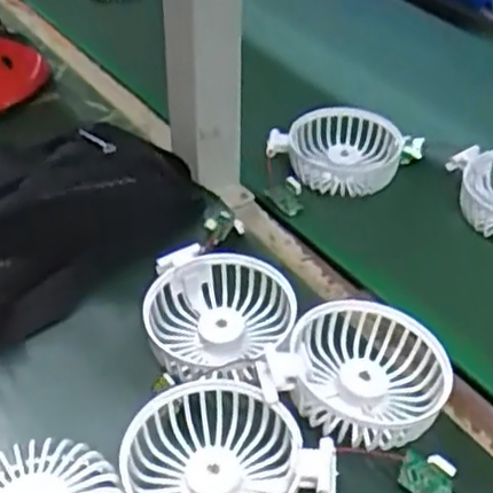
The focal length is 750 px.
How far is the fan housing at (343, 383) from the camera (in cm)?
42.5
